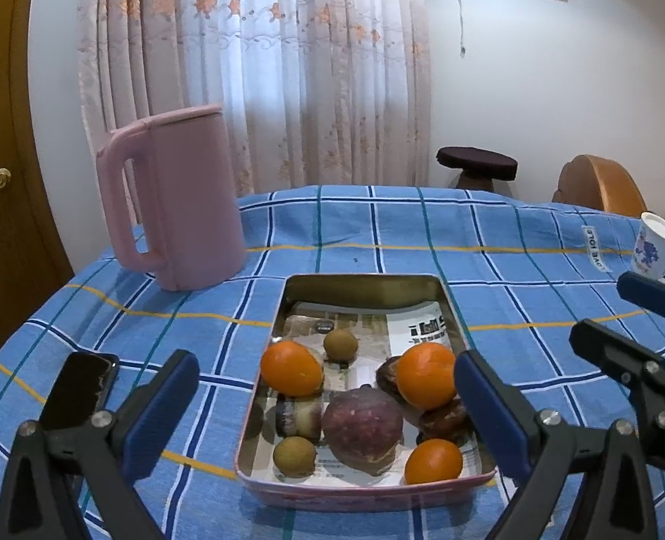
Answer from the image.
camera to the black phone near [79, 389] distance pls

20.0 cm.

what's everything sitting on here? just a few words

a blue plaid cloth

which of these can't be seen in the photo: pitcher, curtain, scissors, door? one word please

scissors

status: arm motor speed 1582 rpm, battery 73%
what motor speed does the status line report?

the arm motor speed is 1582 rpm.

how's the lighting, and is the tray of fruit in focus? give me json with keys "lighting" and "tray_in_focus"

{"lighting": "indoor, with daylight through the curtains", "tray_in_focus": true}

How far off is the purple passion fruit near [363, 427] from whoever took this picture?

16.0 cm.

